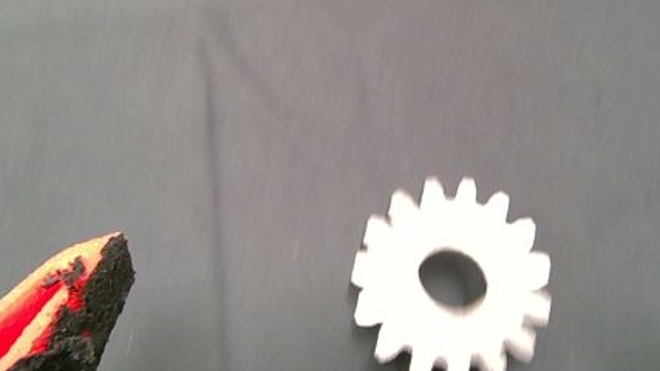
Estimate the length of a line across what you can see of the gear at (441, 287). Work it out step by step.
True size ≈ 4.5 cm
Edges: (357, 287), (544, 287)
Size in the image = 544 − 357 = 187 px
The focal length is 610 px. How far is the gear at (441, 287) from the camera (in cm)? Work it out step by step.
Distance from the camera = focal length × true size / size in the image = 610 × 4.5 / 187 = 14.7 cm
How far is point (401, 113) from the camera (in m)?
0.173
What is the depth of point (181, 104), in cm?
17.0
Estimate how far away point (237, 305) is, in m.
0.149
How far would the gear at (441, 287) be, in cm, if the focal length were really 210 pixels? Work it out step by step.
Distance from the camera = focal length × true size / size in the image = 210 × 4.5 / 187 = 5.1 cm
